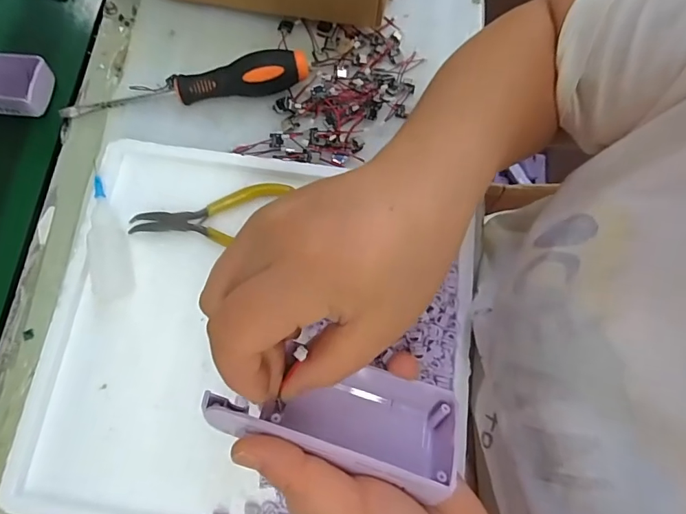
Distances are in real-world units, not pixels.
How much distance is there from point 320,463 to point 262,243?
0.315ft

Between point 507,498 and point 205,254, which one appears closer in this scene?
point 507,498

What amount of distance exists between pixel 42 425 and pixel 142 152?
0.20 meters

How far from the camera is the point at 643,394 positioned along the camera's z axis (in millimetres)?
177

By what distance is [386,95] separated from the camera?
1.205 feet

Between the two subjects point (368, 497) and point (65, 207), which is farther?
point (65, 207)

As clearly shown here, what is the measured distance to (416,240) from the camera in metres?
0.17

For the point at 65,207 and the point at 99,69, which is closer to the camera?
the point at 65,207

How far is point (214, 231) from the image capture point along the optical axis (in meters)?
0.30

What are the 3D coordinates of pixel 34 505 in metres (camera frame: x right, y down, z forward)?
(-0.185, 0.149, 0.251)

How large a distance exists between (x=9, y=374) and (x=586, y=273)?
1.171 feet

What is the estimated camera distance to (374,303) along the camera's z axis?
0.16 m

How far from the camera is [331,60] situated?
37.1 centimetres

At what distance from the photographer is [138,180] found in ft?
1.02

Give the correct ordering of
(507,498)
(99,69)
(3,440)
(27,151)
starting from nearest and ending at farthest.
(507,498) < (3,440) < (99,69) < (27,151)

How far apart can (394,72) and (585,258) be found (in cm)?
23.8

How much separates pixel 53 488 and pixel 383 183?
0.879 ft

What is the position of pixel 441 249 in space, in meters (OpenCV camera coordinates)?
(0.038, -0.003, 0.182)

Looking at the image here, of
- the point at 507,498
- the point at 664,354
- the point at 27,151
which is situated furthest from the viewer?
the point at 27,151

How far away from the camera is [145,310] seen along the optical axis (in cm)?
29.1

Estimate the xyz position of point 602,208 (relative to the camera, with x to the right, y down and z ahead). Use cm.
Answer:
(11.9, -2.3, 22.0)

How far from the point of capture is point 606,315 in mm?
191

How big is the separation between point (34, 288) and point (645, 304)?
36.3 cm
